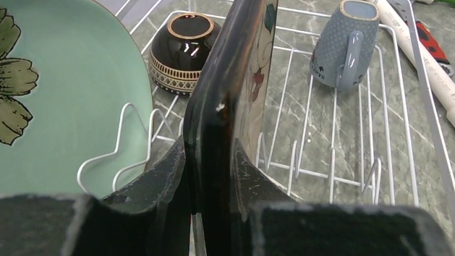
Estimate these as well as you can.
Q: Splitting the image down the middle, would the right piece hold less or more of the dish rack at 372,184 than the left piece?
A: More.
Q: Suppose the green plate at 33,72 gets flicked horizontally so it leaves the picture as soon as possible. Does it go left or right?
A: Left.
